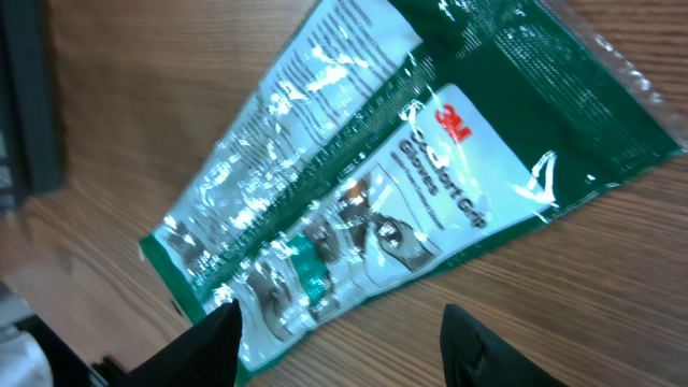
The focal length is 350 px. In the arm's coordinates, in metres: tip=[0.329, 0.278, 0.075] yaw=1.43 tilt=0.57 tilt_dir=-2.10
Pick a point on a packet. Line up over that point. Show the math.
Packet: at (438, 124)
Spot straight below the gripper: (425, 238)
Error right in the image: about 0.004 m
Error up in the image: about 0.051 m
Image right, in the arm's axes = (cos(yaw), sin(yaw)) = (cos(1.43), sin(1.43)) = (0.140, 0.990)
Image up, in the arm's axes = (-sin(yaw), cos(yaw)) = (-0.990, 0.140)
Move = error right * image right + error up * image up = 0.004 * (0.140, 0.990) + 0.051 * (-0.990, 0.140) = (-0.050, 0.011) m
New position = tip + move = (0.329, 0.278) + (-0.050, 0.011) = (0.279, 0.289) m
Distance to move = sqrt((-0.050)^2 + 0.011^2) = 0.051 m
Lined up before the move (within 0.02 m)? 0.051 >= 0.02, so no
